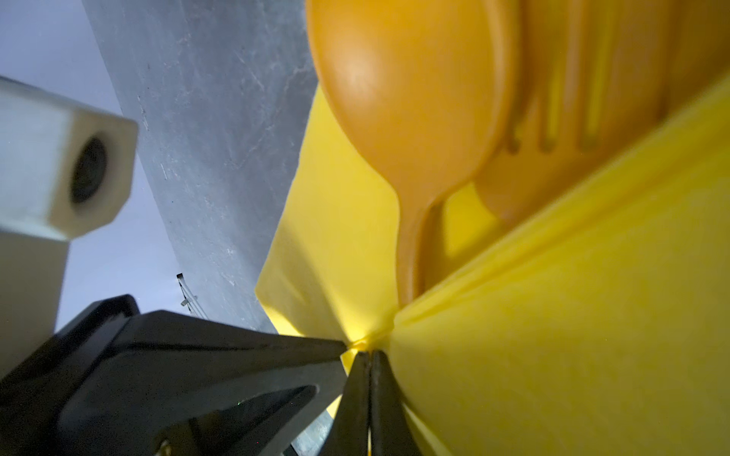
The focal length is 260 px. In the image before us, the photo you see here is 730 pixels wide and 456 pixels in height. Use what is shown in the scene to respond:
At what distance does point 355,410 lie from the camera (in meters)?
0.066

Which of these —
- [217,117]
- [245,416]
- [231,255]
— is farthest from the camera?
[231,255]

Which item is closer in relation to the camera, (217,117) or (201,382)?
(201,382)

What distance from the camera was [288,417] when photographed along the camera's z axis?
0.322 feet

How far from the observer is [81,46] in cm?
33.6

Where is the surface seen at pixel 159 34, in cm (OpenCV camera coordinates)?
(-12.9, -10.6, 15.7)

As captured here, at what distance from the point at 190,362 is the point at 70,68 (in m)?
0.476

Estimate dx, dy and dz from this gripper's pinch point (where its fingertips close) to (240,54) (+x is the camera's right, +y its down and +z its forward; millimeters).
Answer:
(-50, -111, 6)

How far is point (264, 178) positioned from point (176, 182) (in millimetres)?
200

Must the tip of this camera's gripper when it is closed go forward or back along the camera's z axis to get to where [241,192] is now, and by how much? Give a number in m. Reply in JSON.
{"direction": "forward", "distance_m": 0.049}

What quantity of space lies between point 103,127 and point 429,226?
0.086 meters

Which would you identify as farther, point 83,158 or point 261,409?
point 261,409

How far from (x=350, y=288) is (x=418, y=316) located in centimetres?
3.3

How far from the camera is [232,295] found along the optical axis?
0.234 meters

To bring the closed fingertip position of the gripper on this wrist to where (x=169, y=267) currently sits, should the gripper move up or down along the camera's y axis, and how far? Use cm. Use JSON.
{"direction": "down", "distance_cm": 3.6}

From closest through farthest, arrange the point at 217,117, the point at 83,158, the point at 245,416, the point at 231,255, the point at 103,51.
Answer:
the point at 83,158, the point at 245,416, the point at 217,117, the point at 231,255, the point at 103,51

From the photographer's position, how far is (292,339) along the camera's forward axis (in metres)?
0.104

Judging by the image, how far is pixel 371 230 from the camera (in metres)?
0.077

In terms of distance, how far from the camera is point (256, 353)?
0.092 meters

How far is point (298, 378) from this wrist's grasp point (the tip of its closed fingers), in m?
0.025

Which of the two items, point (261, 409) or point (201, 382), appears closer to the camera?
point (201, 382)

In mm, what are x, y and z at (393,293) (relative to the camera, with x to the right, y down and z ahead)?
(7, 21, 78)

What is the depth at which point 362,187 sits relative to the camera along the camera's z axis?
0.073m

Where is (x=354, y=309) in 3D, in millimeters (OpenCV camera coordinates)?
(-6, 32, 96)

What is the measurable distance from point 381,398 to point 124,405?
0.068m

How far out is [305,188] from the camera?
95mm

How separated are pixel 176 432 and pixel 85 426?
0.027 m
